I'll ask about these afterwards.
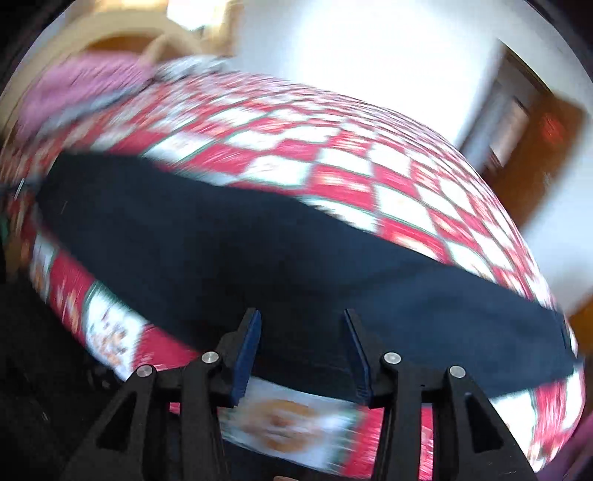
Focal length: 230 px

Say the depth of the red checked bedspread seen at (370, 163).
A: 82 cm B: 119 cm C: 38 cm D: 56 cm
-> C: 38 cm
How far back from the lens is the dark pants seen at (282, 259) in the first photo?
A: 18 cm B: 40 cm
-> A: 18 cm
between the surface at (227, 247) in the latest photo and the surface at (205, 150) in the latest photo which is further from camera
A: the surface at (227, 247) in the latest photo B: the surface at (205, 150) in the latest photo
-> B: the surface at (205, 150) in the latest photo
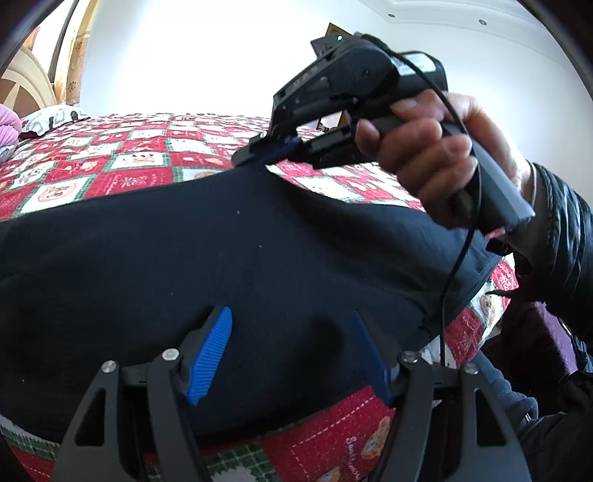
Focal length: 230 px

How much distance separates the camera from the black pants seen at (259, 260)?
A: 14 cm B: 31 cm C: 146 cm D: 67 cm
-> A: 14 cm
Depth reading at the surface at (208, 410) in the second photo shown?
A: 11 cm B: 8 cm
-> B: 8 cm
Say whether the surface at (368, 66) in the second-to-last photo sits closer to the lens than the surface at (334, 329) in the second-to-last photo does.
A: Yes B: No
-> B: No
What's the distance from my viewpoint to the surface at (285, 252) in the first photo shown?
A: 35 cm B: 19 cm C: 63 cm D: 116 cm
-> B: 19 cm
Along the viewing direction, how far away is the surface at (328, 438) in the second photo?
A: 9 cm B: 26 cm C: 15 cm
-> A: 9 cm
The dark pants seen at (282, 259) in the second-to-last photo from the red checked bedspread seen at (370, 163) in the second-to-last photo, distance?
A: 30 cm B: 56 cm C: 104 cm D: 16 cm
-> A: 30 cm
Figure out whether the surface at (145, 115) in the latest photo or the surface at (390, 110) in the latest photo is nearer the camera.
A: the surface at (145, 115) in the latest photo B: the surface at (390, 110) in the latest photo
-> B: the surface at (390, 110) in the latest photo
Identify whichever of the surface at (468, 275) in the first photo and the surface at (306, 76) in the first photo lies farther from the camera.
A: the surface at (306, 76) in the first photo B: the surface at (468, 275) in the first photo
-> A: the surface at (306, 76) in the first photo
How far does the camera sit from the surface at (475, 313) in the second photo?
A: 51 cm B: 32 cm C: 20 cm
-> C: 20 cm
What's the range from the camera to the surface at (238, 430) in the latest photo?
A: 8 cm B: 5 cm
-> A: 8 cm
